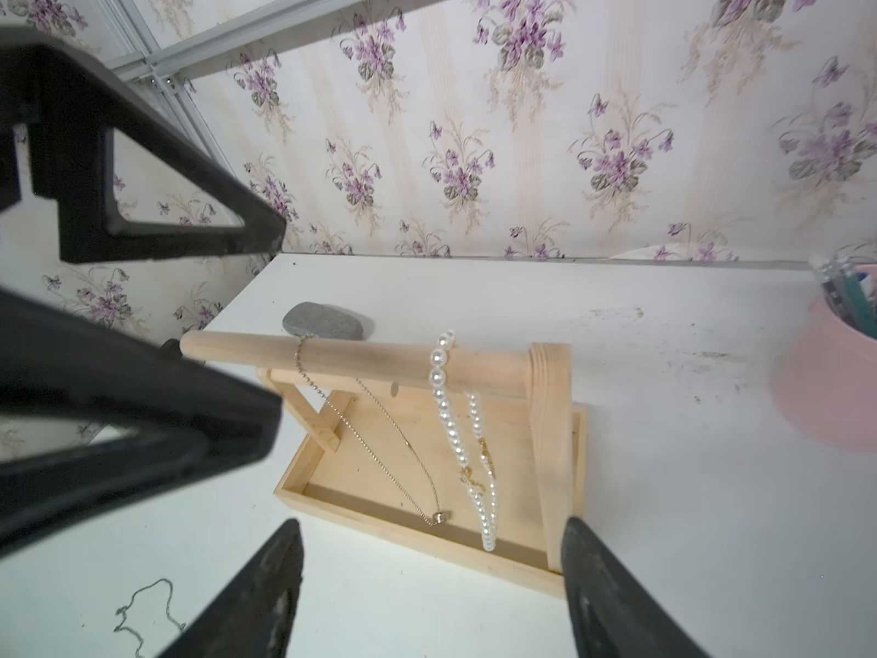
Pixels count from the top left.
The gap between the jaw tips and the jewelry display stand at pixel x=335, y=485 is about 0.359 metres.
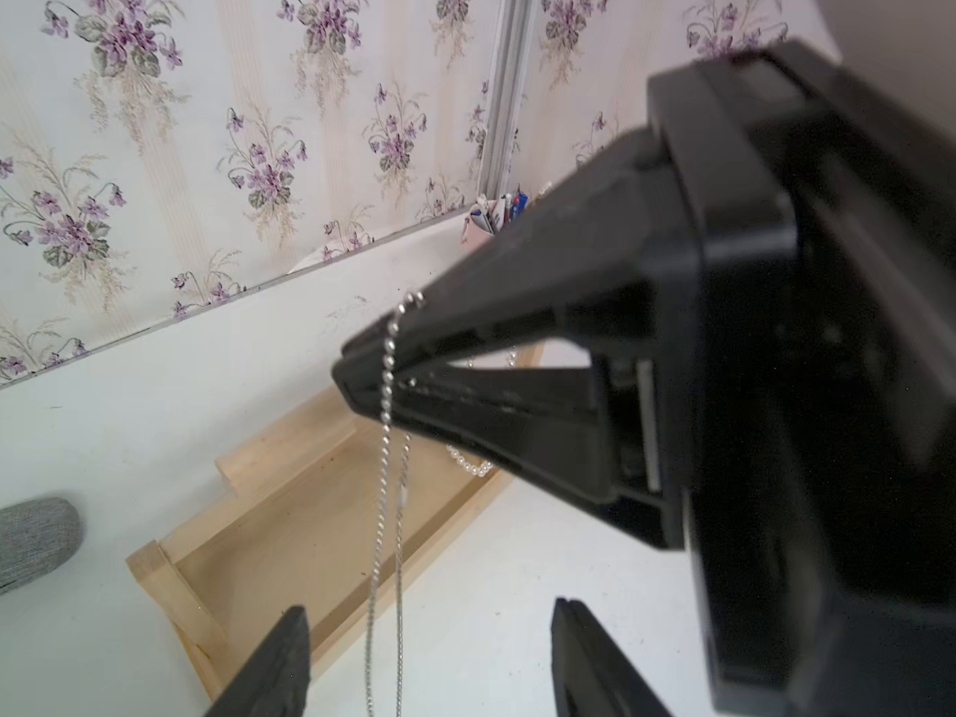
The gap between the jaw tips and the jewelry display stand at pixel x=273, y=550 is about 0.354 metres.
